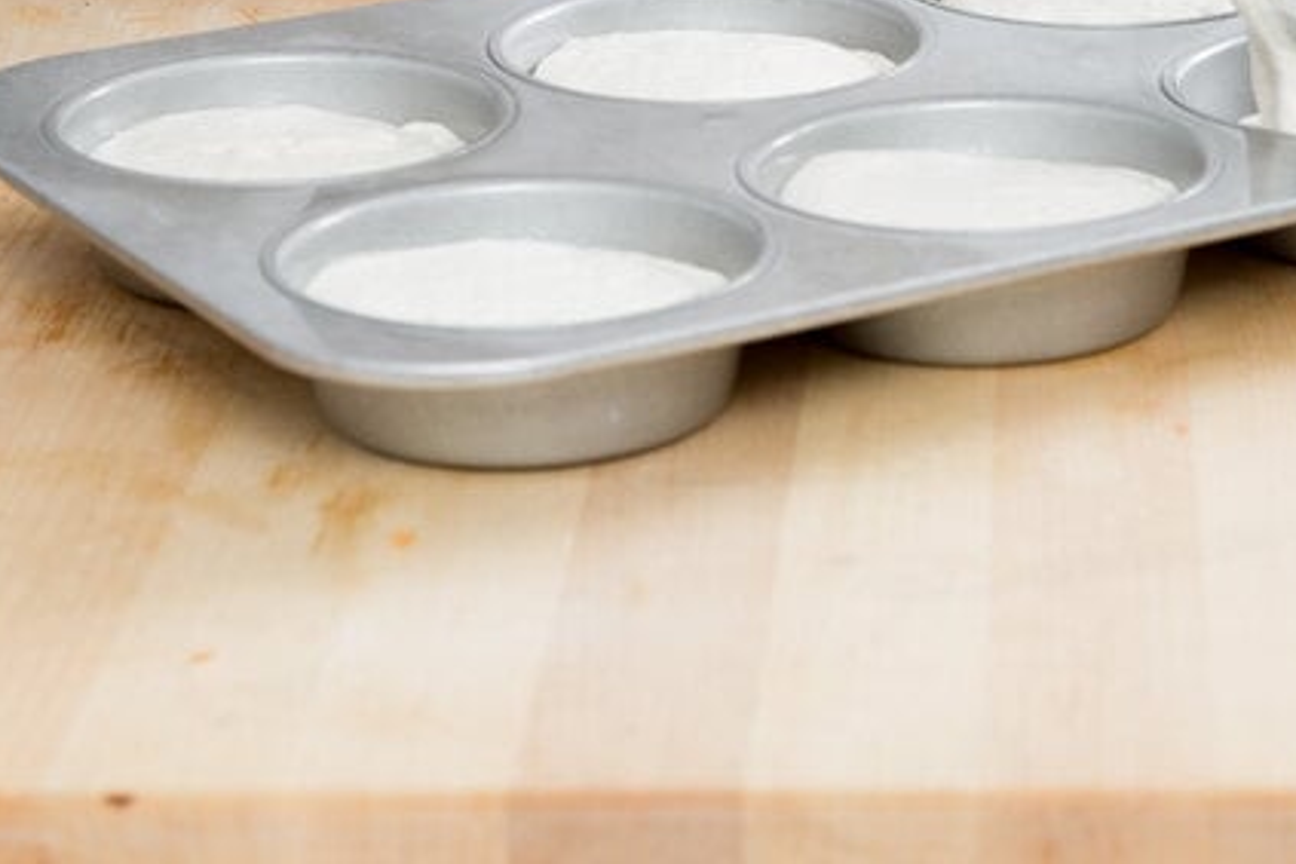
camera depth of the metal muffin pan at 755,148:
97.2 centimetres
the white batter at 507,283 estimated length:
8.6 centimetres
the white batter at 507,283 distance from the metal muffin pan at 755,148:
7.2 centimetres
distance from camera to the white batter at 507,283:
92.7 centimetres
